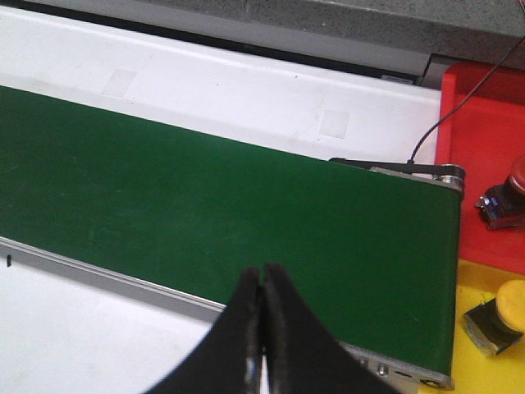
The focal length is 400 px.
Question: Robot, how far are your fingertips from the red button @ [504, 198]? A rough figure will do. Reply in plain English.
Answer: The fingertips are 13 inches from the red button @ [504, 198].

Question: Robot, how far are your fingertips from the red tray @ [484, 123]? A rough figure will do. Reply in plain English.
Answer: The fingertips are 17 inches from the red tray @ [484, 123].

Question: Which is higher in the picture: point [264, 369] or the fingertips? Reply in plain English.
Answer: In the picture, the fingertips appear higher than point [264, 369].

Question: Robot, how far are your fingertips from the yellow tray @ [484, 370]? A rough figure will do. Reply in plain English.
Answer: The fingertips are 12 inches from the yellow tray @ [484, 370].

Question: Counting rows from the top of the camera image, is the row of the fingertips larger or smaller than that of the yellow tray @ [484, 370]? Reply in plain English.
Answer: The row number is smaller for the fingertips.

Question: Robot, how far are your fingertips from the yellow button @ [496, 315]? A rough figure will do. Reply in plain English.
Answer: The fingertips are 10 inches from the yellow button @ [496, 315].

